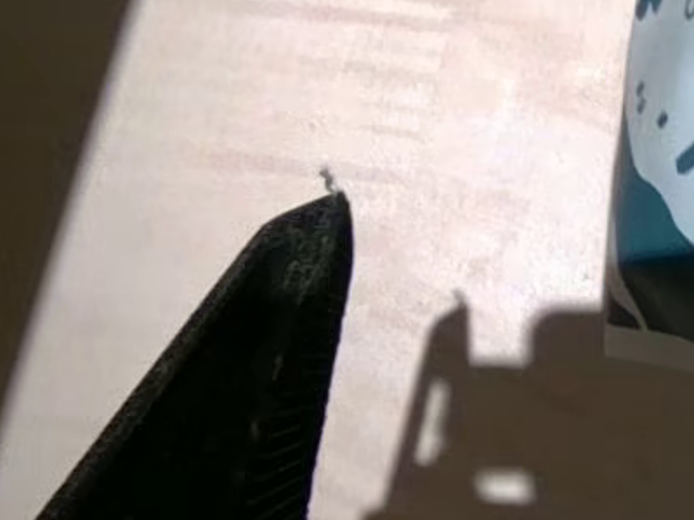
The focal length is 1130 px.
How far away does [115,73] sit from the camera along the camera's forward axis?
0.29 meters

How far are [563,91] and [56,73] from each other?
124 mm

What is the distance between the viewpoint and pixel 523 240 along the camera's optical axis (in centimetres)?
26.8

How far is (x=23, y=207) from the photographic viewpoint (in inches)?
11.52

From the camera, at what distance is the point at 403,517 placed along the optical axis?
26.6 cm

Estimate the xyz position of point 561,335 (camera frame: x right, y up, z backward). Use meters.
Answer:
(0.051, -0.018, -0.264)

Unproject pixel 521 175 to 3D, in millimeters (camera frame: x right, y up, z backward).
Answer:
(42, 20, -269)

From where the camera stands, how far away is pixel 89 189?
290 mm

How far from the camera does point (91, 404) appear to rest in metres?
0.28

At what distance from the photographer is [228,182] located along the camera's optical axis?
283 mm

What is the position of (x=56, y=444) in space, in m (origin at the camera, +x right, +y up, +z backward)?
(-0.067, -0.044, -0.284)

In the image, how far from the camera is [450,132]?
274mm

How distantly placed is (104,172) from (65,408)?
5.7 centimetres

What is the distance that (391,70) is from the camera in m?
0.28
